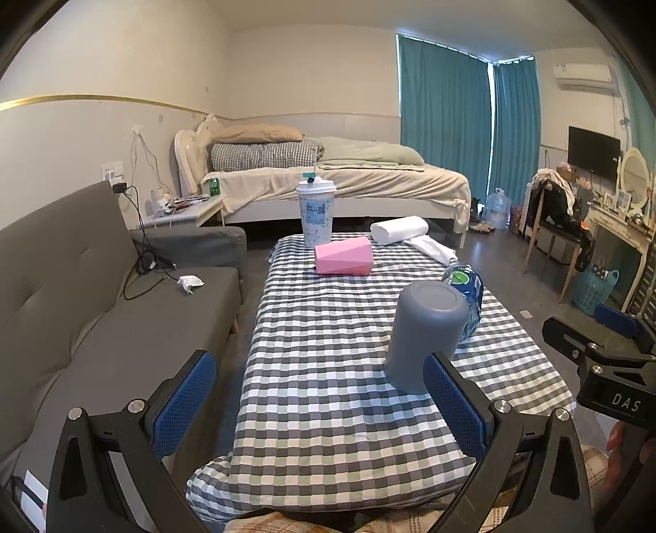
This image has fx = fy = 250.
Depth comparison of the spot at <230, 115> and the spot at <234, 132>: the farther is the spot at <230, 115>.
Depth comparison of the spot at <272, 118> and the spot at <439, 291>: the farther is the spot at <272, 118>.
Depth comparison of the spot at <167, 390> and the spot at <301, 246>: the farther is the spot at <301, 246>.
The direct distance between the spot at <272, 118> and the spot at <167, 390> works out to three hundred twenty-five centimetres.
